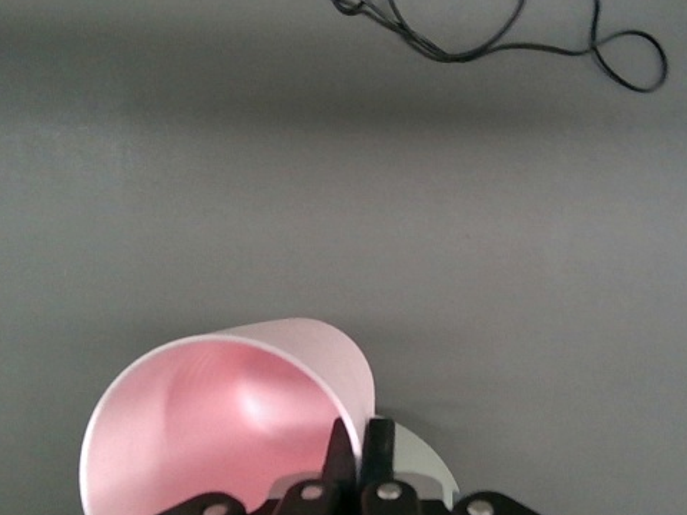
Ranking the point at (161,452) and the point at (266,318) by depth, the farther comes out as the point at (266,318).
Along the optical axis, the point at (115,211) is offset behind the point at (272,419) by 13.8 inches.
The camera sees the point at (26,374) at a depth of 23.4 inches.
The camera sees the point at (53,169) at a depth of 22.5 inches.
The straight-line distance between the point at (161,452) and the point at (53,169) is 19.1 inches.
